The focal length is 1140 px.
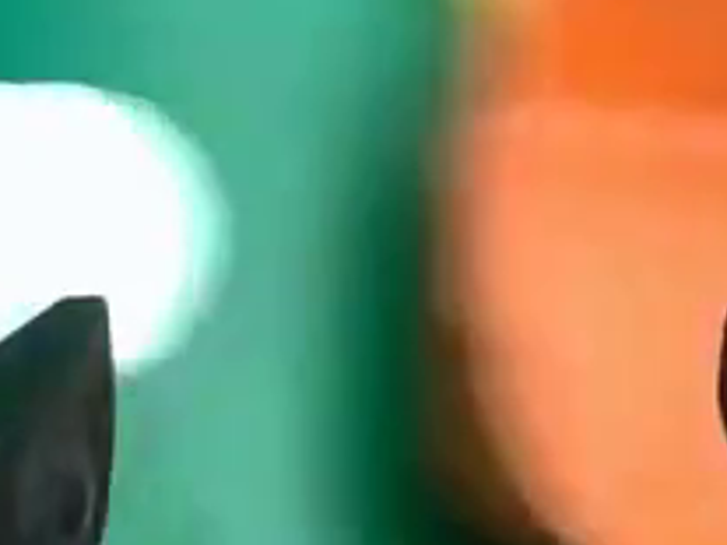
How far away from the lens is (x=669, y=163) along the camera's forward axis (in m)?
0.325

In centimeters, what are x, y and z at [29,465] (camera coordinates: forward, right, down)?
(8.1, -2.4, 1.4)

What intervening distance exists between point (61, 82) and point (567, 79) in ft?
0.446

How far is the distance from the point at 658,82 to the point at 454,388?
11.6cm

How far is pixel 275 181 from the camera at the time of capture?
295 mm

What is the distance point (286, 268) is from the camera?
0.946 feet

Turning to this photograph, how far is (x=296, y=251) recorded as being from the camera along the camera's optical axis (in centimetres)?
29.1

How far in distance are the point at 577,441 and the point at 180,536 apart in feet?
0.328

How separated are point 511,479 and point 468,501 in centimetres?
4.1

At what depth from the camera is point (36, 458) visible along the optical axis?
0.083 meters

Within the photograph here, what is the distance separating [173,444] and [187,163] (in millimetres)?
72

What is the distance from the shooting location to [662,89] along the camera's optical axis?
31.8 cm

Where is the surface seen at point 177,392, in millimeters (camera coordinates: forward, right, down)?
(271, -44, 28)

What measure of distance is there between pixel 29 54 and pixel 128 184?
13.9 centimetres

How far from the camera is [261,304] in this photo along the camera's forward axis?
0.930 feet

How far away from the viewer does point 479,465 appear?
246 mm

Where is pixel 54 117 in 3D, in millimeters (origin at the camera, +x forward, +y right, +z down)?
(167, -46, -23)

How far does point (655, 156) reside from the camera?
12.73 inches
